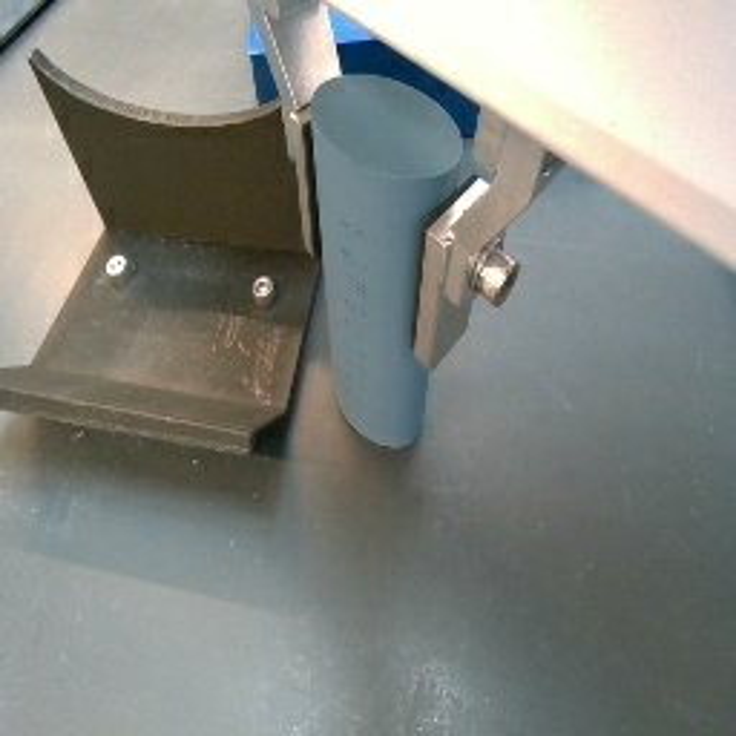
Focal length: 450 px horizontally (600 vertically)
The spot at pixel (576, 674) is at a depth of 15 cm.
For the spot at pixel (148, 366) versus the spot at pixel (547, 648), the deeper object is the spot at pixel (148, 366).
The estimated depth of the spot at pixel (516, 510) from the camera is 17 cm.
